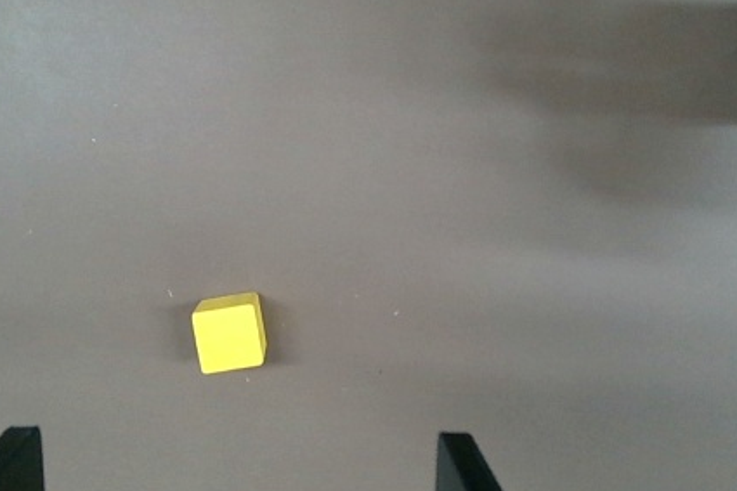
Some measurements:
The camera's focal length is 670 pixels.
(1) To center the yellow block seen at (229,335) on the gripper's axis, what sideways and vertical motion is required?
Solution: Left 0.033 m, then down 0.082 m
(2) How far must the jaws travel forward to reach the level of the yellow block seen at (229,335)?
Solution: 0.345 m
